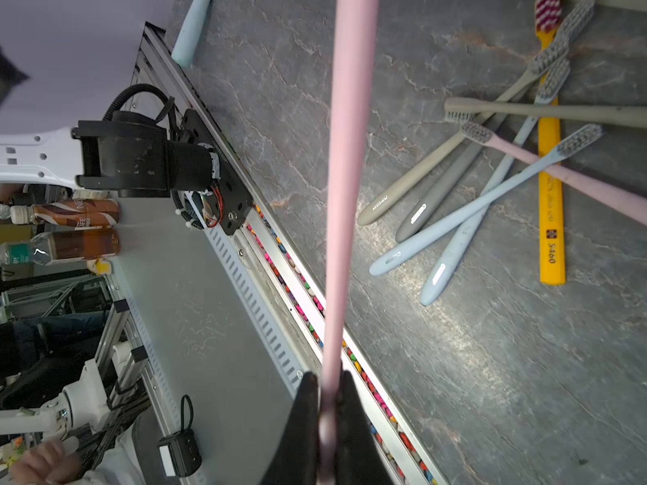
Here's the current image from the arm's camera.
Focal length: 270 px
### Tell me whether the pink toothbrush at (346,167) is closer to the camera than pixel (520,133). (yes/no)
Yes.

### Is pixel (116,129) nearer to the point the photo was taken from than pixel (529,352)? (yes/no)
No.

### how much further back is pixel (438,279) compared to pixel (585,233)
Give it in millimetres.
49 millimeters.

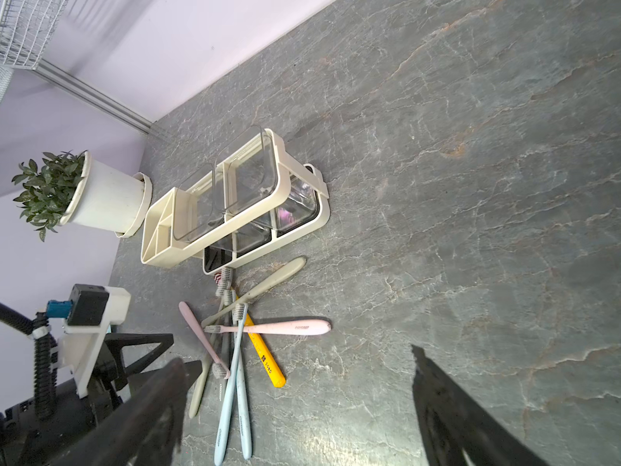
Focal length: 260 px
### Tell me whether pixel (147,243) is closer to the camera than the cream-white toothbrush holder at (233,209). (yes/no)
No.

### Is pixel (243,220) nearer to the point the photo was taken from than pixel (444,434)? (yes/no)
No.

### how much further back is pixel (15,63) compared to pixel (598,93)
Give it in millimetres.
205 millimeters.

